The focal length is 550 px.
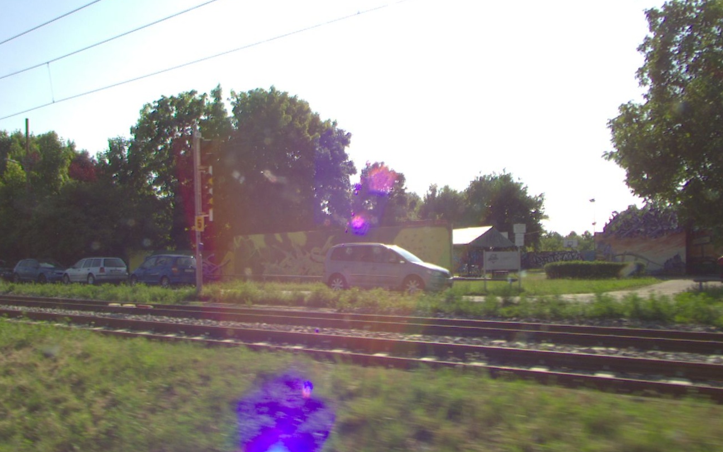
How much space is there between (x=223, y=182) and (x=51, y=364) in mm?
42351

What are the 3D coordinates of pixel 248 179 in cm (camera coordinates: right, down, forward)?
(-841, -329, 4031)

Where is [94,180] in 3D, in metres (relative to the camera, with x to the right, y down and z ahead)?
(-20.09, -3.28, 40.39)

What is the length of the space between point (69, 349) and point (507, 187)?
228 feet

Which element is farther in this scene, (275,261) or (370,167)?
(370,167)

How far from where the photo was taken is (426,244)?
27623mm

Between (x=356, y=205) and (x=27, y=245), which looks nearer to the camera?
(x=27, y=245)

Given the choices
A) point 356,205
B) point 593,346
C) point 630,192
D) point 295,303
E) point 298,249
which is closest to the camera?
point 593,346

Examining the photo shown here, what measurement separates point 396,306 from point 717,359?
608 cm

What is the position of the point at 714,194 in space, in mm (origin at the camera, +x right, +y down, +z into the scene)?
(12655, -1051, 20630)

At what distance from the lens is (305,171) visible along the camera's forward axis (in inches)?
1650

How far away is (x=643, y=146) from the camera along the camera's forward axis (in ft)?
70.4

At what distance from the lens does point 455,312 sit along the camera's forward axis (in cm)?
1101

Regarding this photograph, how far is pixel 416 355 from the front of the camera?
272 inches

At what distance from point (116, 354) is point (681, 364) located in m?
5.90

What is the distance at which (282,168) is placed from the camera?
151ft

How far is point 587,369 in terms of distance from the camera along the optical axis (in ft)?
19.4

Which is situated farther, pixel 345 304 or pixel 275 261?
pixel 275 261

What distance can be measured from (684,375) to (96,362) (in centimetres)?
565

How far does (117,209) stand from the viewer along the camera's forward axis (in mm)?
34849

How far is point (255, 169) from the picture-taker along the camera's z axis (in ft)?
147

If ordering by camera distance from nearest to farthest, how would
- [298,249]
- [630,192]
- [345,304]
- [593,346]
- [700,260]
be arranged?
[593,346]
[345,304]
[630,192]
[298,249]
[700,260]

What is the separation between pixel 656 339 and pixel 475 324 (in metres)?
2.76
